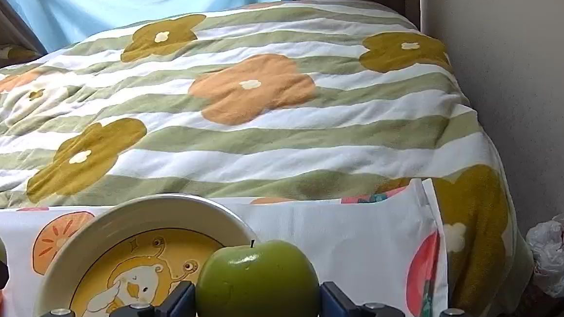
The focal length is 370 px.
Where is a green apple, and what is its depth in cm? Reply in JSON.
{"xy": [258, 293], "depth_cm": 12.2}
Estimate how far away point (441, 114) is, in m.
0.611
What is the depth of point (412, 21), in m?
1.143
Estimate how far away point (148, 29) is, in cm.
111.0
